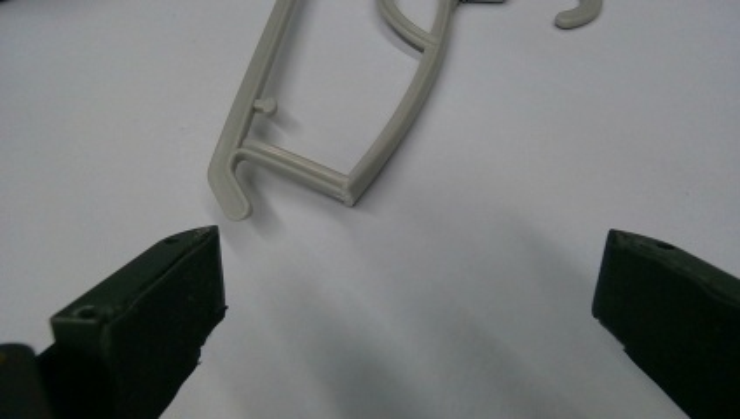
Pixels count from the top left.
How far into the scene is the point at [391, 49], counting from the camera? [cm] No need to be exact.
21 cm
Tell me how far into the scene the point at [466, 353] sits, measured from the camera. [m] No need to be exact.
0.13 m
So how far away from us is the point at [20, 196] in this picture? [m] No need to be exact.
0.17 m
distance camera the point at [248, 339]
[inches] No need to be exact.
5 in
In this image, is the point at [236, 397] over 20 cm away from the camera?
no
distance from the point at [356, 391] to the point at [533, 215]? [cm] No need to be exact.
9 cm
